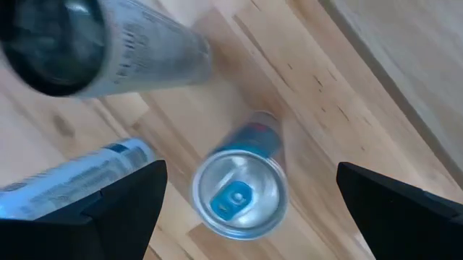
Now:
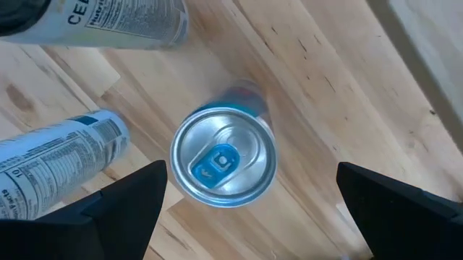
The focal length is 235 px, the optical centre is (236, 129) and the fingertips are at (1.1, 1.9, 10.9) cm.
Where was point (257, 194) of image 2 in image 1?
[270, 228]
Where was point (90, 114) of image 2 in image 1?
[122, 142]
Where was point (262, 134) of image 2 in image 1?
[273, 173]
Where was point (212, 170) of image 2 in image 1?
[228, 205]
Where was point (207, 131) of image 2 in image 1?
[225, 169]
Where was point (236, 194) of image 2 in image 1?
[250, 227]
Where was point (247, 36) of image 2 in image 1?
[264, 72]
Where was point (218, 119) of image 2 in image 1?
[234, 159]
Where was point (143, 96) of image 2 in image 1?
[168, 125]
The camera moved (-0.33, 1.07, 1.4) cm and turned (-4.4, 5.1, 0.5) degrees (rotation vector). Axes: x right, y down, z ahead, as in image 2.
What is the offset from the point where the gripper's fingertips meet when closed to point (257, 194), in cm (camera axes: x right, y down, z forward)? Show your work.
In image 1: (270, 228)
Lens distortion: small
Corrected for the turn = (270, 228) rotated by (4.4, -5.1, -0.5) degrees = (249, 206)
Shift in y = 206 - 194 = 12 px
Pixels from centre = 206 - 129 = 77 px
Depth = (focal length · move down - pixels from centre · move ahead) / shift = (235 · 1.07 - 77 · 1.4) / 12 = (251.45 - 107.8) / 12 = 143.65 / 12 = 12.0 cm
Right of the camera = (x - centre x) · depth / focal length = (257 - 236) · 12.0 / 235 = 1.1 cm
Down from the camera = (y - centre y) · depth / focal length = (194 - 129) · 12.0 / 235 = 3.3 cm
From the fingertips = (right, down, depth) - fingertips = (1.1, 3.3, 12.0) - (1.1, 1.9, 10.9) = (0.0, 1.4, 1.1) cm
If I closed now, would that point be between the fingertips? maybe
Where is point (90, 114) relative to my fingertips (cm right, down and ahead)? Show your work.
In image 1: (122, 142)
Lens distortion: small
Corrected for the turn = (122, 142) rotated by (4.4, -5.1, -0.5) degrees = (95, 125)
Shift in y = 125 - 114 = 11 px
Pixels from centre = 125 - 129 = -4 px
Depth = (focal length · move down - pixels from centre · move ahead) / shift = (235 · 1.07 - (-4) · 1.4) / 11 = (251.45 - (-5.6)) / 11 = 257.05 / 11 = 23.4 cm
Right of the camera = (x - centre x) · depth / focal length = (90 - 236) · 23.4 / 235 = -14.5 cm
Down from the camera = (y - centre y) · depth / focal length = (114 - 129) · 23.4 / 235 = -1.5 cm
From the fingertips = (right, down, depth) - fingertips = (-14.5, -1.5, 23.4) - (1.1, 1.9, 10.9) = (-15.6, -3.4, 12.5) cm
If I closed now, would that point be between the fingertips? no
